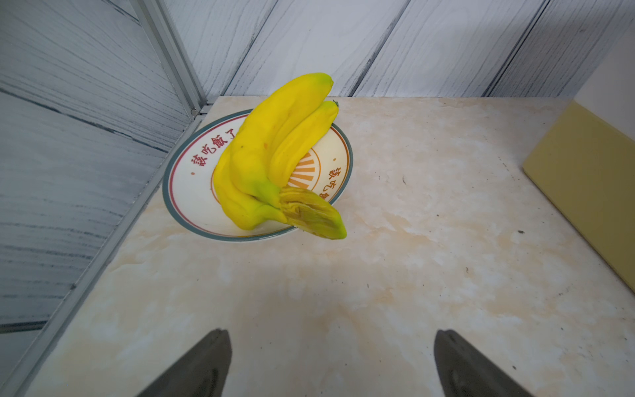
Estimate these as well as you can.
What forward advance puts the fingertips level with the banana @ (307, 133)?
Around 18.9 cm.
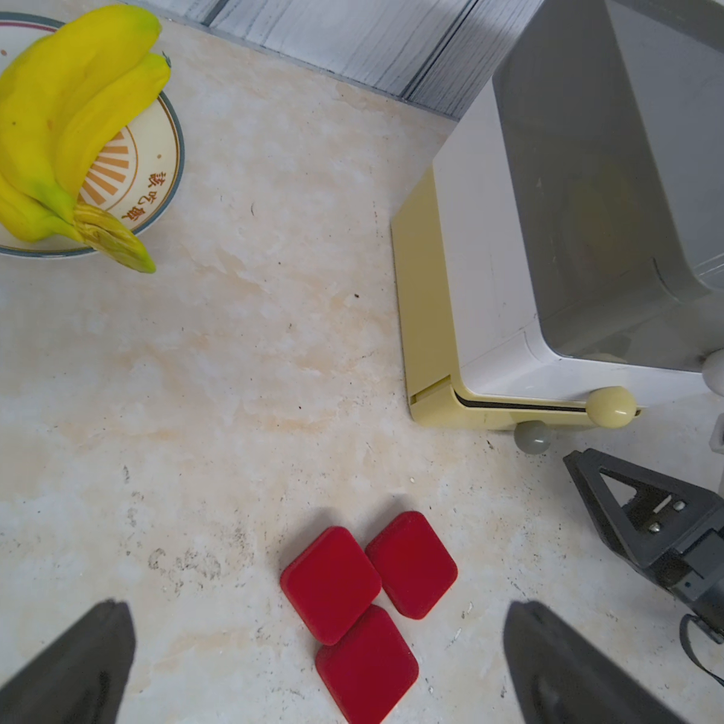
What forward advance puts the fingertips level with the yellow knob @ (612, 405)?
Around 17.7 cm.
